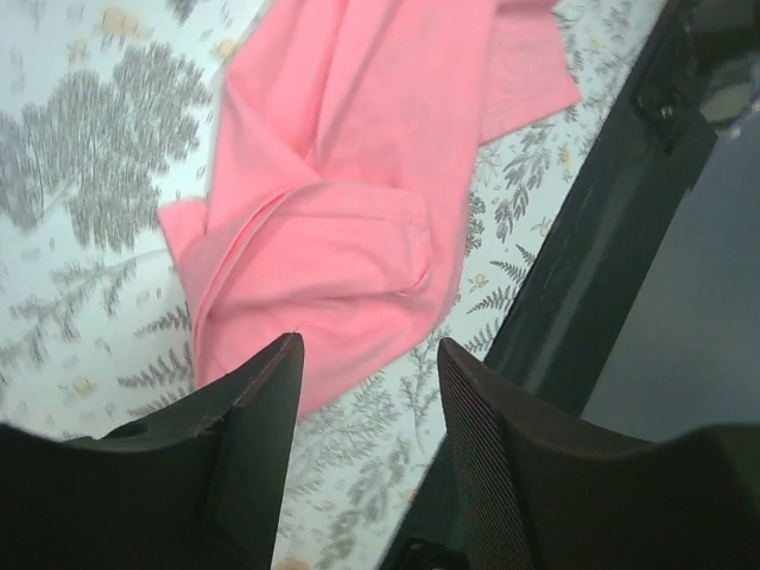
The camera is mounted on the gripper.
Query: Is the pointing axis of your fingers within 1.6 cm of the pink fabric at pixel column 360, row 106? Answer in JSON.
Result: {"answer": false}
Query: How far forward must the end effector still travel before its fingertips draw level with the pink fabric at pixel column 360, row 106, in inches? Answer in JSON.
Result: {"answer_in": 8.3}
